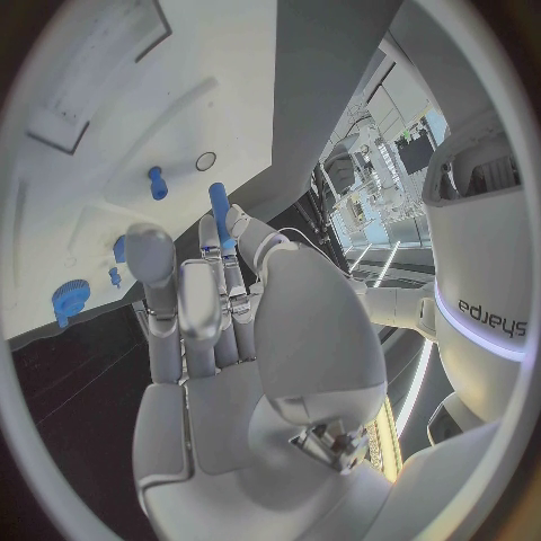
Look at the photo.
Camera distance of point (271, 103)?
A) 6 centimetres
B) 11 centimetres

B

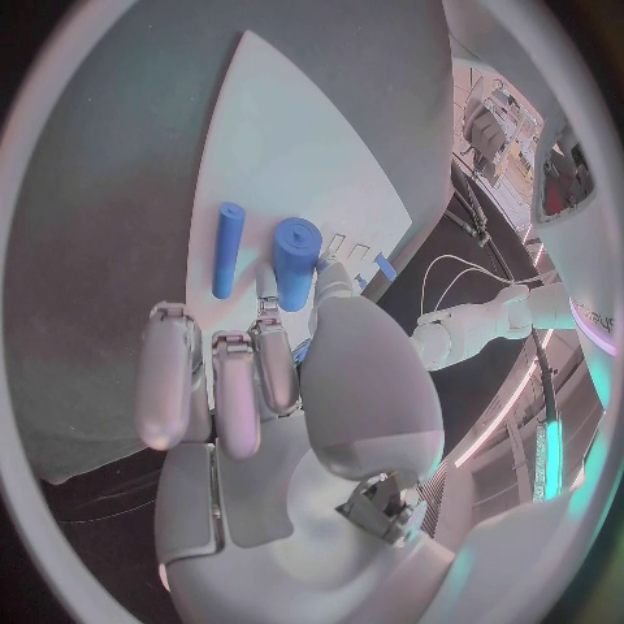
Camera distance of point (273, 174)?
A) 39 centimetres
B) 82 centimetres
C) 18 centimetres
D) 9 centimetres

D

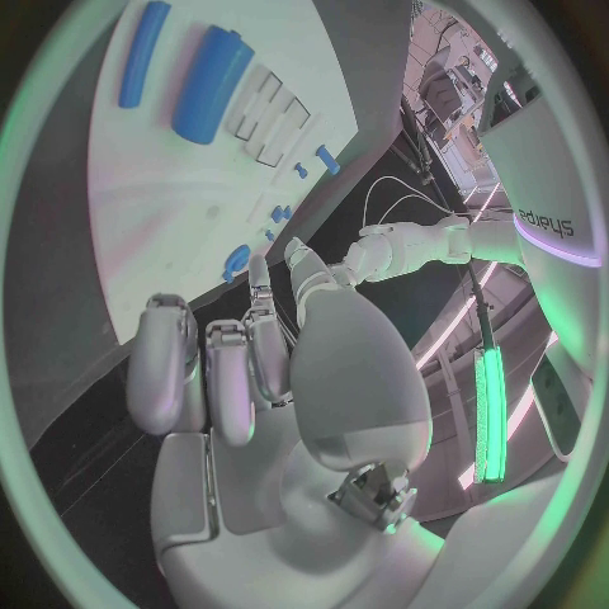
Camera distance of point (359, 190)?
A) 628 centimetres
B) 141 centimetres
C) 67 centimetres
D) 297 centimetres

C

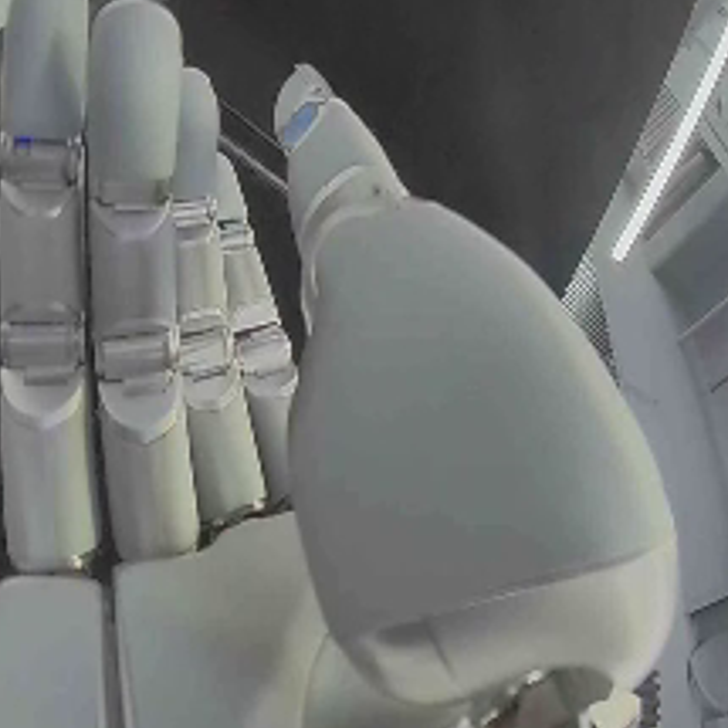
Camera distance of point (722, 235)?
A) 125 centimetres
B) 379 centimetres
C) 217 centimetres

C

